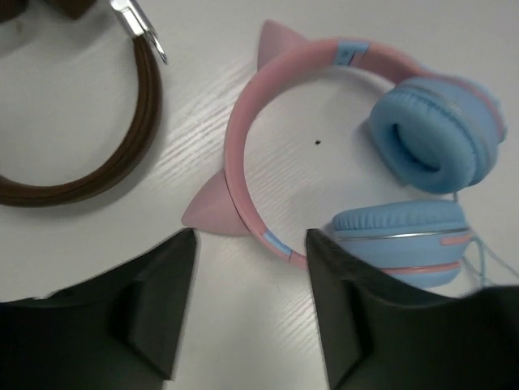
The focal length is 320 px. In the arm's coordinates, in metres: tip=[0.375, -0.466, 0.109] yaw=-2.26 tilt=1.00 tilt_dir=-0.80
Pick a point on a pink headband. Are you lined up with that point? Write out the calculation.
Pink headband: pixel (222, 209)
Going straight down, the gripper lands at: (234, 233)
Gap right in the image ≈ -0.010 m
Gap up in the image ≈ 0.017 m
Image right, in the arm's axes = (cos(yaw), sin(yaw)) = (cos(-2.26), sin(-2.26)) = (-0.636, -0.772)
Image up, in the arm's axes = (-sin(yaw), cos(yaw)) = (0.772, -0.636)
Move = gap right × image right + gap up × image up = -0.010 × (-0.636, -0.772) + 0.017 × (0.772, -0.636) = (0.019, -0.003) m
Goal = tip + move = (0.375, -0.466) + (0.019, -0.003) = (0.394, -0.469) m
Distance to move = √(0.019² + (-0.003)²) = 0.019 m
Lined up (within 0.02 m)? 0.019 < 0.02, so yes
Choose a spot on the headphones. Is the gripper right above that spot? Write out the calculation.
Headphones: pixel (439, 126)
Going straight down, the gripper lands at: (234, 233)
Gap right in the image ≈ 0.119 m
Gap up in the image ≈ 0.065 m
Image right, in the arm's axes = (cos(yaw), sin(yaw)) = (cos(-2.26), sin(-2.26)) = (-0.636, -0.772)
Image up, in the arm's axes = (-sin(yaw), cos(yaw)) = (0.772, -0.636)
Move = gap right × image right + gap up × image up = 0.119 × (-0.636, -0.772) + 0.065 × (0.772, -0.636) = (-0.026, -0.133) m
Goal = tip + move = (0.375, -0.466) + (-0.026, -0.133) = (0.349, -0.599) m
Distance to move = √((-0.026)² + (-0.133)²) = 0.136 m
Lined up (within 0.02 m)? 0.136 ≥ 0.02, so no
